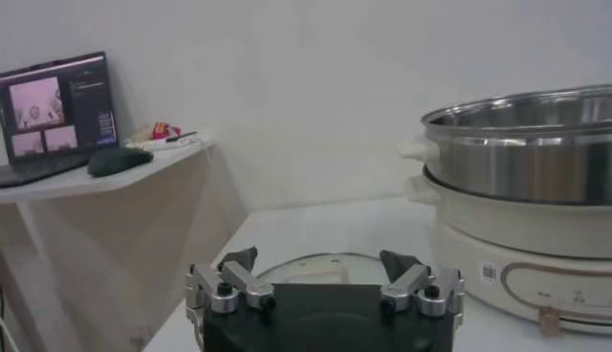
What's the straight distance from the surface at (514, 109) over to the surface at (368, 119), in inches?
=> approximately 11.8 in
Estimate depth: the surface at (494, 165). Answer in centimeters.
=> approximately 32.0 cm
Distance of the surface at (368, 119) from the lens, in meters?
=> approximately 0.724 m
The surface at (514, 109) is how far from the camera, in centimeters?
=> approximately 49.0 cm
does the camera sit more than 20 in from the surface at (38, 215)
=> yes
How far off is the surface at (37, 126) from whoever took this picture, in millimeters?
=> approximately 829 mm
